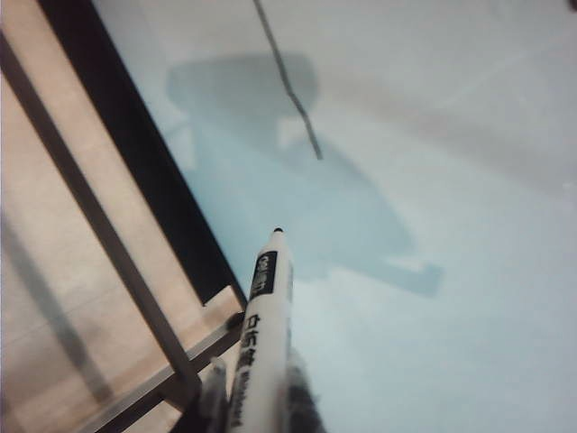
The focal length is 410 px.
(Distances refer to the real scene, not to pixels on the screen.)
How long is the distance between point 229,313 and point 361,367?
774 millimetres

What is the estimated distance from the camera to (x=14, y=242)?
0.82 m

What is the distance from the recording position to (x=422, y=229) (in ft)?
0.62

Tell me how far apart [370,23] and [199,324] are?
0.91 m

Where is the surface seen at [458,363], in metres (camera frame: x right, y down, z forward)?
(0.084, 0.075, 0.210)

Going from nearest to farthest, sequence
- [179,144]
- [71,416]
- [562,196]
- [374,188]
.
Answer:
[562,196]
[374,188]
[179,144]
[71,416]

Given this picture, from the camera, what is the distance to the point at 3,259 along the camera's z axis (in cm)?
80.3

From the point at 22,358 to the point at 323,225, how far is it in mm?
829

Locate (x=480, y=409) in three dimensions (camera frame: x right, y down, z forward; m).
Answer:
(0.097, 0.101, 0.213)

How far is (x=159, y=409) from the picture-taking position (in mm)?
829

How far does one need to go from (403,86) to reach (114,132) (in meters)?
0.25

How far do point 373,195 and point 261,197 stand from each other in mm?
97

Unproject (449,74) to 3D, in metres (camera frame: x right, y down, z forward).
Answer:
(0.057, -0.052, 0.151)

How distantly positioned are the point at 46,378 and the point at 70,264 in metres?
0.23

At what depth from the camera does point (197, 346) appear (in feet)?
3.11

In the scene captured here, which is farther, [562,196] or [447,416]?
[447,416]

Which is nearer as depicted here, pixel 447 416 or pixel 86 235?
pixel 447 416

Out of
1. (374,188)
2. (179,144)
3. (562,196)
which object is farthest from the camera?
(179,144)

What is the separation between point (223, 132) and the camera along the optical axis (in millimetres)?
276

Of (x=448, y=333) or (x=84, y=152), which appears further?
(x=84, y=152)

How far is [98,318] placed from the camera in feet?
2.87

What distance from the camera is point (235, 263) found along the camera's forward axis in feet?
1.14

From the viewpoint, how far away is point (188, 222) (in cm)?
35.2
